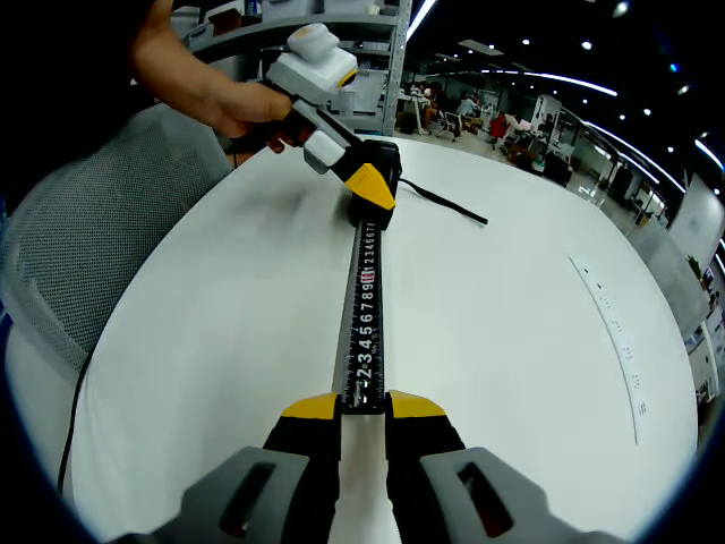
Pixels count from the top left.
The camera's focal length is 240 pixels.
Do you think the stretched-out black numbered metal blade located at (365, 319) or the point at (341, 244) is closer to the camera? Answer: The stretched-out black numbered metal blade located at (365, 319)
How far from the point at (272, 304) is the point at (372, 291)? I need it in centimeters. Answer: 8.0 cm
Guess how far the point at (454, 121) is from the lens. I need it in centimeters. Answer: 385.7 cm
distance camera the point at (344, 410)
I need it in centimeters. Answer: 11.5 cm
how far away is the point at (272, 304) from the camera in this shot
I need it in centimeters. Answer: 18.0 cm
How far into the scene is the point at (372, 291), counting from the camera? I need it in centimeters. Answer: 17.8 cm
